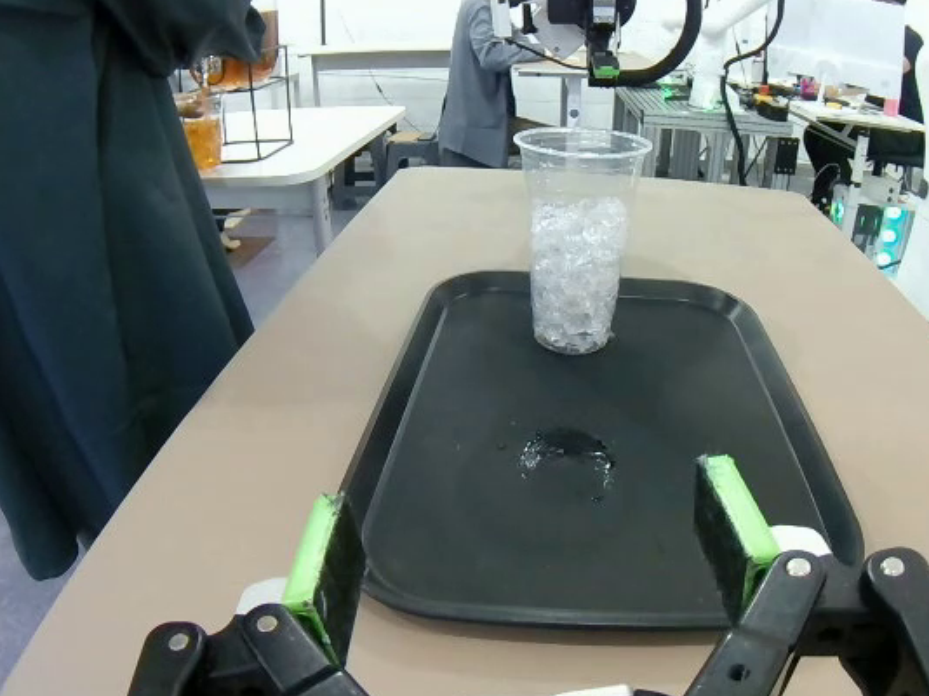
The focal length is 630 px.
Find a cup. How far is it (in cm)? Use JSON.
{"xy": [580, 173], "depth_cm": 37.5}
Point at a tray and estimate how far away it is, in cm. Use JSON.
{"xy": [521, 474], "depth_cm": 33.7}
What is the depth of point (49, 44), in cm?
31.2
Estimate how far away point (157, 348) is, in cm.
44.2
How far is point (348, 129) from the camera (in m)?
1.10
